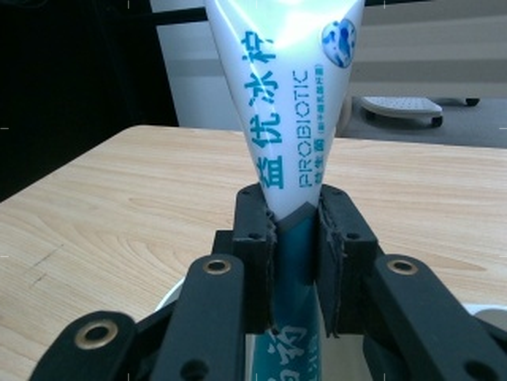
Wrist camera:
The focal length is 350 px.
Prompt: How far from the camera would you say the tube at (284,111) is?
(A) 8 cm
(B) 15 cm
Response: (A)

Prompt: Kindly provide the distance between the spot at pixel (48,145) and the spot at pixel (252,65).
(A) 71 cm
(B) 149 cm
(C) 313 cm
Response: (B)

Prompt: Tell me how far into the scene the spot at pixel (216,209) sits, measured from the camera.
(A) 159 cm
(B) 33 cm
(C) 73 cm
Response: (B)

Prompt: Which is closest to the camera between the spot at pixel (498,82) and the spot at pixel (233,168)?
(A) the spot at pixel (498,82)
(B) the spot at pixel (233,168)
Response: (B)

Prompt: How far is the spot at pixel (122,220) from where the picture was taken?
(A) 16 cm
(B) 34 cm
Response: (B)

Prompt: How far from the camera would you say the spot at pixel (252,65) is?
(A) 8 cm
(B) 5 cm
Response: (A)

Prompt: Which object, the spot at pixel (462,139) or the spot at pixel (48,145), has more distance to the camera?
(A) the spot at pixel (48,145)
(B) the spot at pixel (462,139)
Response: (B)

